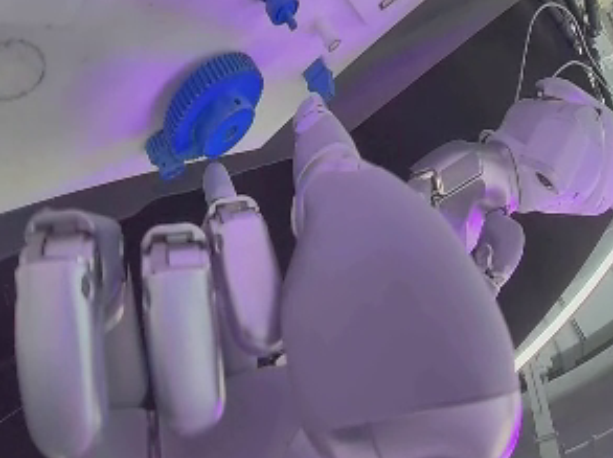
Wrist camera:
(1) To pick up the blue gear seen at (210, 111), how wide is it across (inches)?
Solution: 1.6 inches
(2) Please report the distance between the lens and the blue gear seen at (210, 111). In inches, please.
Solution: 5.4 inches
